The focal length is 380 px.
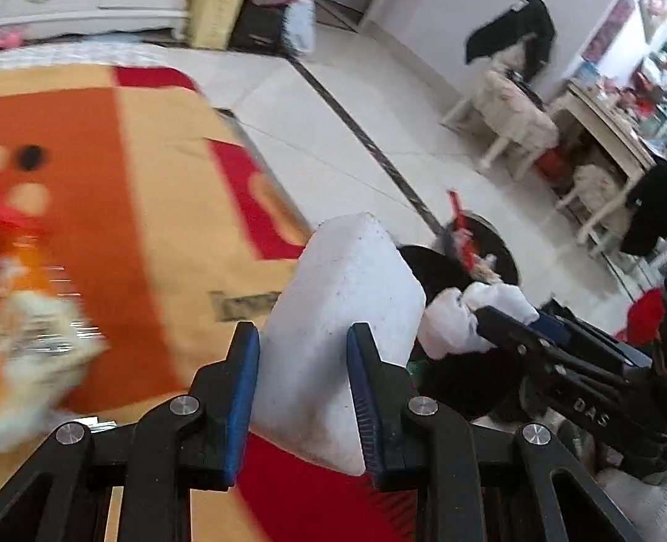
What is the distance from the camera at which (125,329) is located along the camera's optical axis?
213 mm

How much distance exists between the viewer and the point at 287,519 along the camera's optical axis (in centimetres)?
19.2

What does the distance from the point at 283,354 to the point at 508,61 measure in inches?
96.07

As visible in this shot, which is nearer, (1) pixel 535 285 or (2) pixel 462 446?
(2) pixel 462 446

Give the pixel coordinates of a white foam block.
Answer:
[344, 329]

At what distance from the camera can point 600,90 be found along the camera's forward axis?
6.655 ft

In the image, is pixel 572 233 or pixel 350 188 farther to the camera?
pixel 572 233

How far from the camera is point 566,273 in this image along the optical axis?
1.858m

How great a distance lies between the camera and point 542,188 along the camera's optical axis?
2506 millimetres

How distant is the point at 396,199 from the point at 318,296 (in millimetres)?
1344

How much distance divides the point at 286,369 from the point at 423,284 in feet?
1.185

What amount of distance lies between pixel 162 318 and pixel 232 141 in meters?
0.224

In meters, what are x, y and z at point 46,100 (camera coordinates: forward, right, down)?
(0.280, -0.291, -0.170)

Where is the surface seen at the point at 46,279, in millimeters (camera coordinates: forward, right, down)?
(161, -150, 8)

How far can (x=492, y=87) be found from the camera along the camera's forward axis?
181.5 cm

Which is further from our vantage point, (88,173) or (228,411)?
(88,173)

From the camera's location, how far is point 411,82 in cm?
251.8

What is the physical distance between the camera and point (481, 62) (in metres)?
2.225
